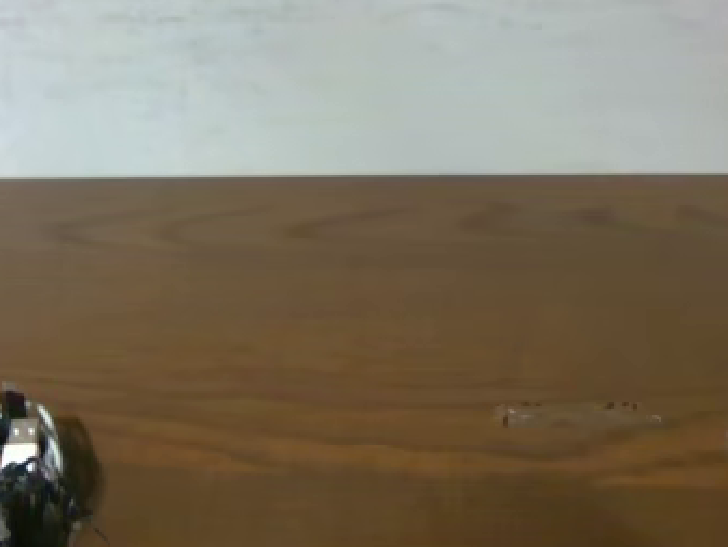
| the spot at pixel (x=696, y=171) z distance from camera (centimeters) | 57 |
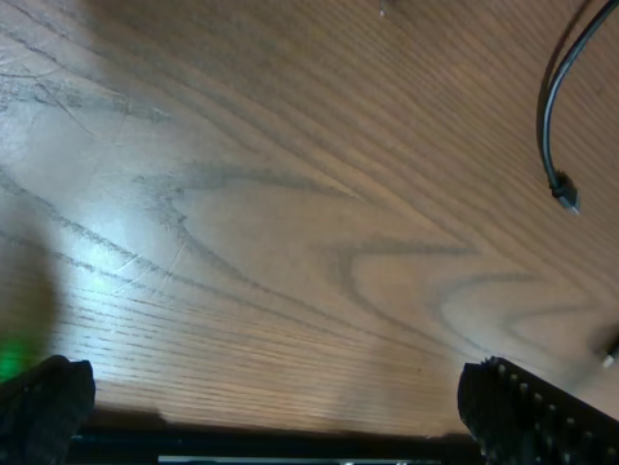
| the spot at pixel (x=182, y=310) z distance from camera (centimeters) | 23 |
